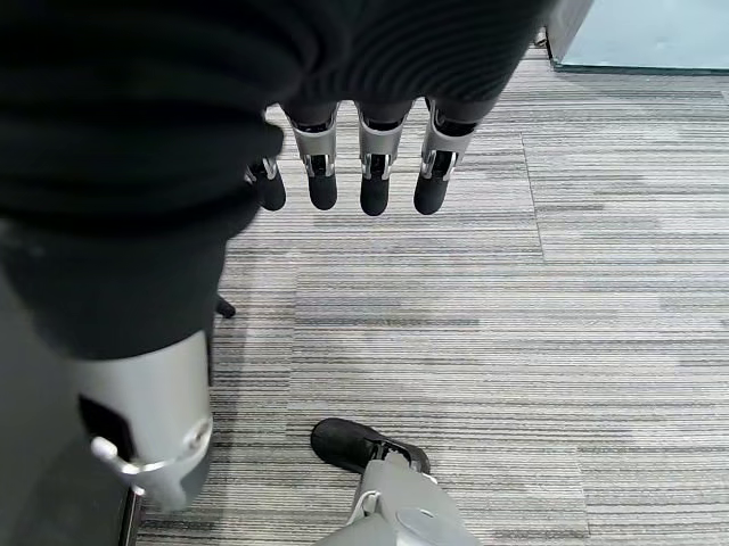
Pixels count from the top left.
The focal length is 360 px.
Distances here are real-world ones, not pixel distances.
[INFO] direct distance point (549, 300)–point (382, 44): 64.7 centimetres.
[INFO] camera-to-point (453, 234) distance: 66.8 centimetres.
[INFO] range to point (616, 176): 68.8 centimetres.
